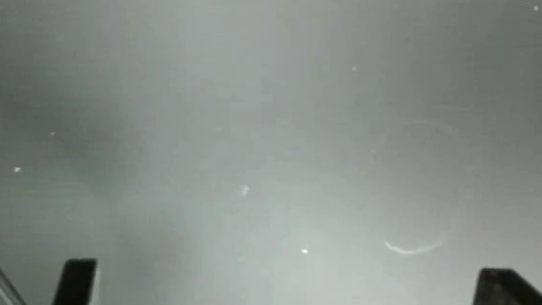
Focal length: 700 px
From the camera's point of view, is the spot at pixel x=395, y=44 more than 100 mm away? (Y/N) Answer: Y
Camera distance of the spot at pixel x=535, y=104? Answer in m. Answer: Approximately 0.300 m
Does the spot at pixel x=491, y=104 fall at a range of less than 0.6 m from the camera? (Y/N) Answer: Y
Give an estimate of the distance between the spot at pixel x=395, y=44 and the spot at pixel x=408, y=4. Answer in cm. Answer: Approximately 1.5 cm
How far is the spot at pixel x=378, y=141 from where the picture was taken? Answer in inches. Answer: Approximately 10.7 in
